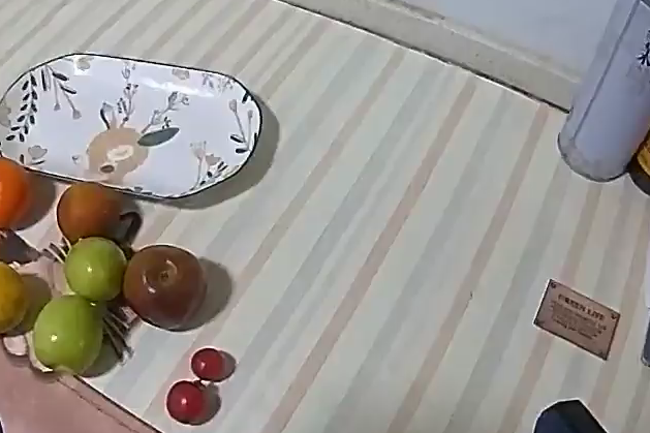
Treating the picture as a map oriented with south at the top, which is further south: the brownish-orange fruit located at 89,209 or the dark red apple?
The brownish-orange fruit
Reading the image line by line, starting at the top like a page of text, which of the brownish-orange fruit located at 89,209 or the dark red apple comes later?
The dark red apple
Ignoring the half of the frame that the oval floral plate located at 133,126 is missing from, which half remains to look at, left or right?
Left
